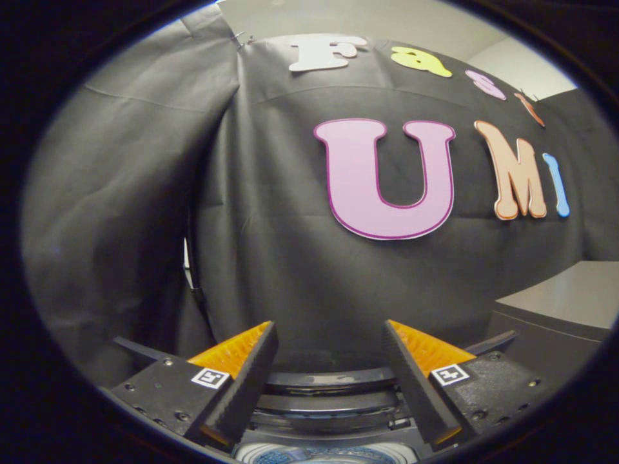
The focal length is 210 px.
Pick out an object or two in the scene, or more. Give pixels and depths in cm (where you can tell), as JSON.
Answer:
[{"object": "black cloth wall", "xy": [278, 244], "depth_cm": 36.0}, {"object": "washing machine", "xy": [329, 386]}, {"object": "grey cabinet", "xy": [568, 302]}]

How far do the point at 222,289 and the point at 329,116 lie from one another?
42.8 centimetres

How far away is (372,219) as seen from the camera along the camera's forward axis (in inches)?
13.37

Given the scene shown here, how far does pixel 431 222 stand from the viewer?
0.324 m

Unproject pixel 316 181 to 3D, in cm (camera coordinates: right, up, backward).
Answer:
(1.0, 10.1, -35.8)

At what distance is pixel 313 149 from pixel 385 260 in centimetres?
26.0

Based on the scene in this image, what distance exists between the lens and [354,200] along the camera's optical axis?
344 millimetres

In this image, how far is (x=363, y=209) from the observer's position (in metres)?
0.342

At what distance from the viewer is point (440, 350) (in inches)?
3.13

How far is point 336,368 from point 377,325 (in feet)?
0.448

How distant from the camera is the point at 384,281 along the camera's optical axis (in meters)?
0.335

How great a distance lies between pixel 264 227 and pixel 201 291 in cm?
20.3

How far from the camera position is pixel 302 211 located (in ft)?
1.176

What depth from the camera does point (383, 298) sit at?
1.093 feet

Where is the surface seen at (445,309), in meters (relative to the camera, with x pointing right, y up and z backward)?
(0.254, -0.167, -0.314)
